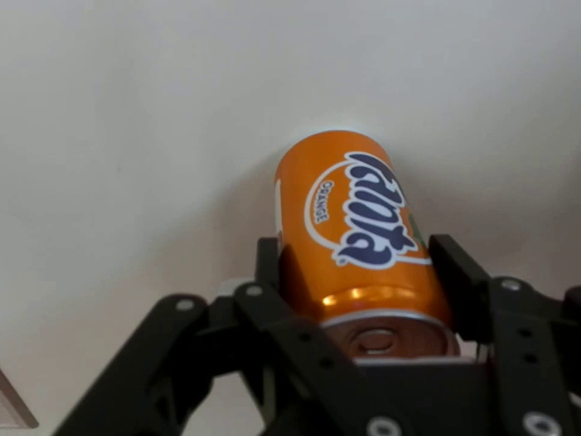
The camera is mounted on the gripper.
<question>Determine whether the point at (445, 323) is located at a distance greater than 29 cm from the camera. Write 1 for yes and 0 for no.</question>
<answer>0</answer>
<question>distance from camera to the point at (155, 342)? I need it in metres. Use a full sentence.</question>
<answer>The depth of the point at (155, 342) is 0.101 m.</answer>
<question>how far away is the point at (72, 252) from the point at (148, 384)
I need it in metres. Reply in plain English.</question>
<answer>Straight-line distance, the point at (148, 384) to the point at (72, 252): 0.192 m.</answer>
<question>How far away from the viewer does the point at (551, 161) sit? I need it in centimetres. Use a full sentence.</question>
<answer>The point at (551, 161) lies at roughly 22.6 cm from the camera.</answer>
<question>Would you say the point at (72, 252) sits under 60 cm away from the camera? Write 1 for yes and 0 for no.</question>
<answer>1</answer>
